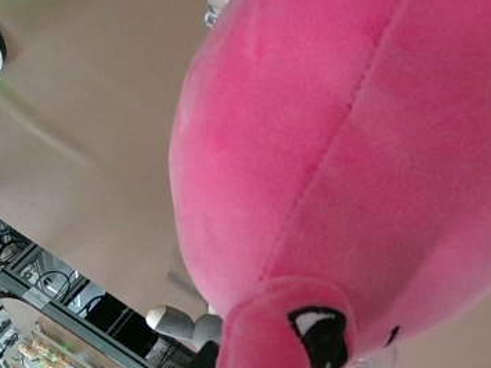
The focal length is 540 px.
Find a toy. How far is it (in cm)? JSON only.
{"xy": [386, 108], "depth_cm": 13.6}
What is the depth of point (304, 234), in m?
0.139
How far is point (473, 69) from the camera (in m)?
0.138
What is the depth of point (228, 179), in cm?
14.9
